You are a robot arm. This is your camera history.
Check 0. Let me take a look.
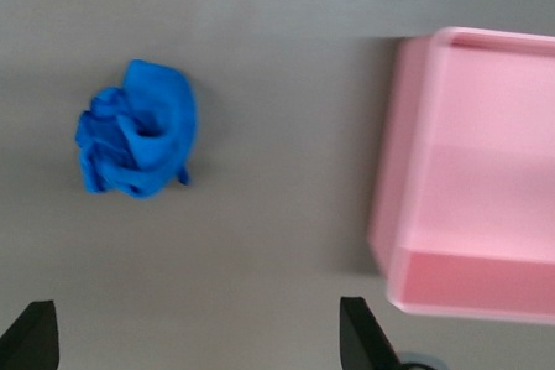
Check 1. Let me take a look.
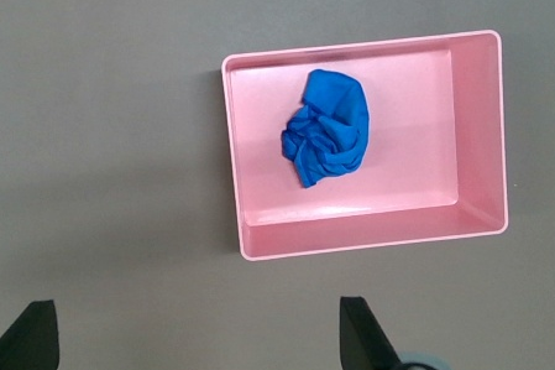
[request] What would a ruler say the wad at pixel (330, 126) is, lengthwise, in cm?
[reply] I make the wad at pixel (330, 126) about 15.1cm.
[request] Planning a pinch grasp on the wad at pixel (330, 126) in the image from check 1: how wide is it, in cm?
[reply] My estimate is 9.9cm.
